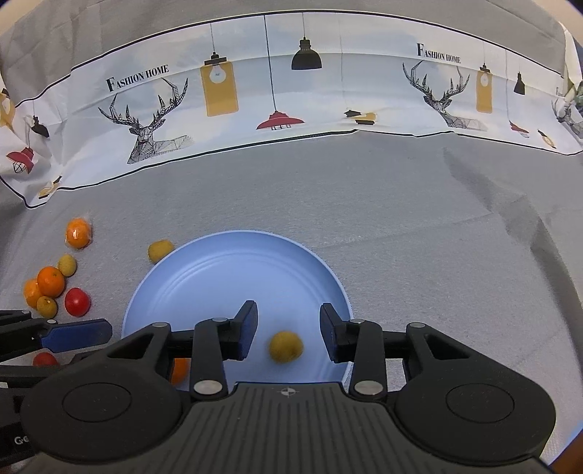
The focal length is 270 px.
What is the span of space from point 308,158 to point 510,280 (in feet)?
1.024

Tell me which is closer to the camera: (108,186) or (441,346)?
(441,346)

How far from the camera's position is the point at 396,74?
45.0cm

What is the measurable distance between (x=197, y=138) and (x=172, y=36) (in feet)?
0.706

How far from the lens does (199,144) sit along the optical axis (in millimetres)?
409

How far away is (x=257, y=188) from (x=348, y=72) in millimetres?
325

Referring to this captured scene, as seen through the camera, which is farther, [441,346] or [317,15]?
[317,15]

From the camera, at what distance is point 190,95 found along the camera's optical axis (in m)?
0.439

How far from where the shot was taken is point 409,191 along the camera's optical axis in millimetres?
325

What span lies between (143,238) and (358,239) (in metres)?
0.252

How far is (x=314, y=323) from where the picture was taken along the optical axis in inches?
8.84

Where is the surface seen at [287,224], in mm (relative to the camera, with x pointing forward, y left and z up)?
(302, 2, 22)

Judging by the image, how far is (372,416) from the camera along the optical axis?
0.154ft

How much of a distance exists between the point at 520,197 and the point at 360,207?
25.5 centimetres

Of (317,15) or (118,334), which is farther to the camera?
(317,15)

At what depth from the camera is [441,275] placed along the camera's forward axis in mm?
252

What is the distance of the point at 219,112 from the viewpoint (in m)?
0.458

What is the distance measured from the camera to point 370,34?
394 mm

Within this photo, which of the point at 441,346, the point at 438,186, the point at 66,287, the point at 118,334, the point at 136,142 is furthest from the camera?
the point at 136,142

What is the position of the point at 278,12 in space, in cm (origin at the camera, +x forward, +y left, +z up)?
(35.8, 2.0, 41.8)

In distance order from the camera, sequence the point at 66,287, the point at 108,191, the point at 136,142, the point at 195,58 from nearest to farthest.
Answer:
the point at 66,287
the point at 108,191
the point at 195,58
the point at 136,142

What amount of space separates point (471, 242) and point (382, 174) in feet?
0.486

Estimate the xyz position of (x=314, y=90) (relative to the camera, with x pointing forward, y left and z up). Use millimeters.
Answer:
(465, -48, 295)
